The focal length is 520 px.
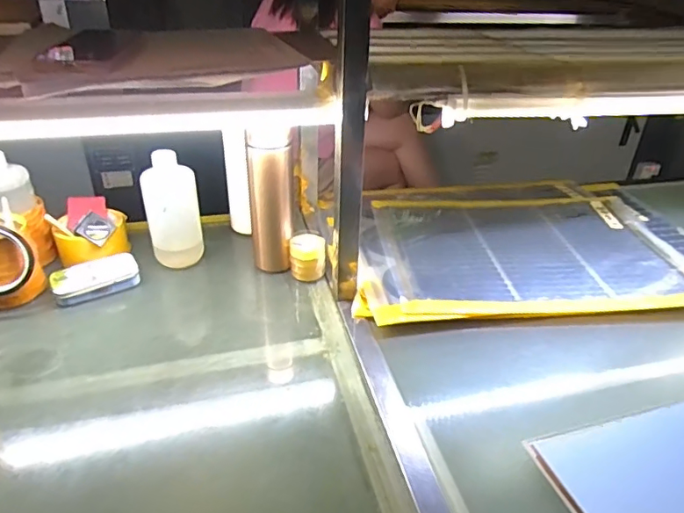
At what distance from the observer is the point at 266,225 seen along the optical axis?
0.765 meters

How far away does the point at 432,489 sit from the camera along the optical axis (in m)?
0.492

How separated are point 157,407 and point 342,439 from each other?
0.210m

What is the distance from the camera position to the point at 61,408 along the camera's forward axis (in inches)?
22.40

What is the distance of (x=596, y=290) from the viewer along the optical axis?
2.544 ft

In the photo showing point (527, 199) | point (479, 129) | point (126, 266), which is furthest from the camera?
point (479, 129)

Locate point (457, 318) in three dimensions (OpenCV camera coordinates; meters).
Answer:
(0.156, 0.084, 0.707)

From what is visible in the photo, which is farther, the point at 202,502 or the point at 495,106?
the point at 495,106

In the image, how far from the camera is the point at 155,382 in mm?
612

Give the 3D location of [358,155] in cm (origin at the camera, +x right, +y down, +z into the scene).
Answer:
(2.1, -12.4, 63.9)

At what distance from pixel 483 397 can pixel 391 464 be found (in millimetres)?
512

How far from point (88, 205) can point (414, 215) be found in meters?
0.548

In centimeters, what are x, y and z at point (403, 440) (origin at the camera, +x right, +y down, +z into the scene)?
(6.4, 19.1, 54.3)

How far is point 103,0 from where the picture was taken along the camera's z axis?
1.501 metres

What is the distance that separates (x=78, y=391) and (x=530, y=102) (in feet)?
2.086

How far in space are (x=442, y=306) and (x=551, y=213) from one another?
427 millimetres

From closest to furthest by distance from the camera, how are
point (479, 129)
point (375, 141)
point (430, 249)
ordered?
point (430, 249), point (375, 141), point (479, 129)

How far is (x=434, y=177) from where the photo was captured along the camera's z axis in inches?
70.84

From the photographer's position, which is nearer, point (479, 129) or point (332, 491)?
point (332, 491)

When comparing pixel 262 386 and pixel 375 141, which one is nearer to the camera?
pixel 262 386

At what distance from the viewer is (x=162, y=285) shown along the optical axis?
77.9 cm

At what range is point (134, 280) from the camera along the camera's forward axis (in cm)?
76.7

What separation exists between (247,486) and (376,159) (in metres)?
1.304
